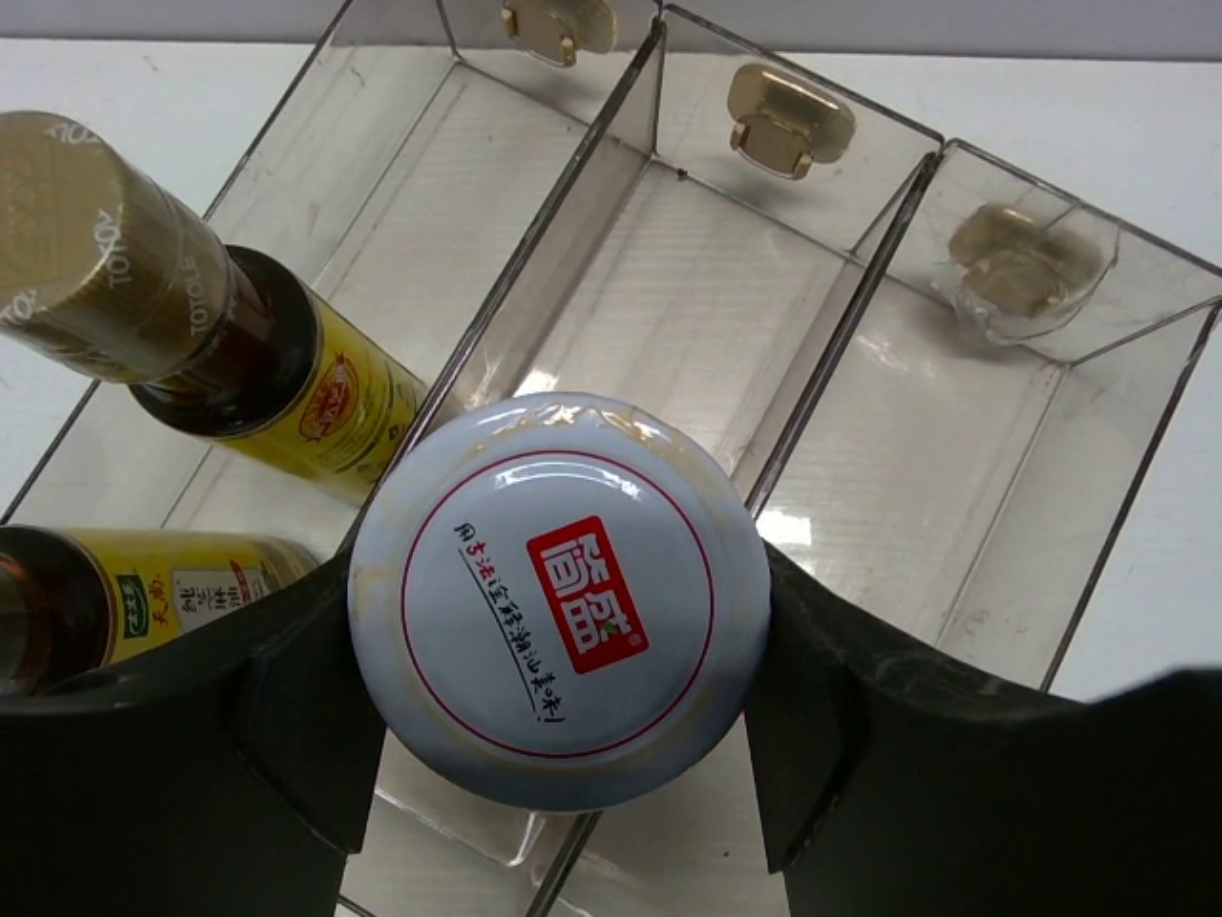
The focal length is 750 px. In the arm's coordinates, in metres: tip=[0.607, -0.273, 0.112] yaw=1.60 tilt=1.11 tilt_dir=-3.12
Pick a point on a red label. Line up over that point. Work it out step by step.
Red label: at (558, 602)
Spot straight below the gripper: (569, 550)
Offset right in the picture ≈ 0.000 m
Offset up in the picture ≈ -0.012 m
Picture right, in the arm's axes = (cos(yaw), sin(yaw)) = (cos(1.60), sin(1.60)) = (-0.029, 1.000)
Picture up, in the arm's axes = (-sin(yaw), cos(yaw)) = (-1.000, -0.029)
Move = offset right × picture right + offset up × picture up = 0.000 × (-0.029, 1.000) + (-0.012) × (-1.000, -0.029) = (0.012, 0.000) m
Goal = tip + move = (0.607, -0.273) + (0.012, 0.000) = (0.619, -0.273) m
Distance to move = √(0.012² + 0.000²) = 0.012 m
Lined up to begin with (within 0.02 m)? 0.012 < 0.02, so yes
